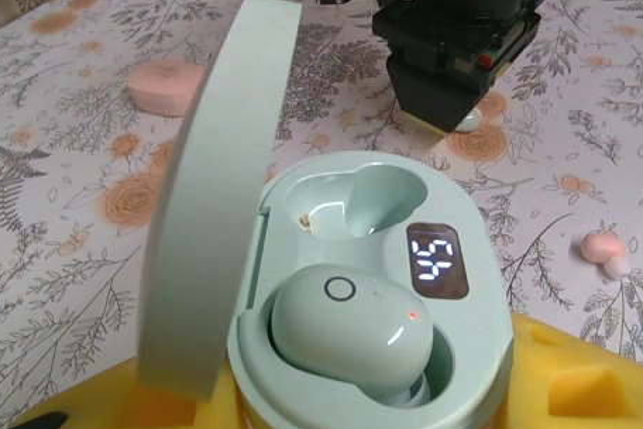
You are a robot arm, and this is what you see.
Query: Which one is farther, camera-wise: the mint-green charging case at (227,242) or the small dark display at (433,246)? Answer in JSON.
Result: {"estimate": "small dark display"}
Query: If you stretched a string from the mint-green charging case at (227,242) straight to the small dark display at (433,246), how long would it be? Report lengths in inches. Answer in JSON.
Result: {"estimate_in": 1.6}
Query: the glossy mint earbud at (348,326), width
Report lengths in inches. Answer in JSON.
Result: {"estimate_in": 0.5}
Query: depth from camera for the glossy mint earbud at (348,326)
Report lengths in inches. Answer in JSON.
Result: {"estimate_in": 2.6}
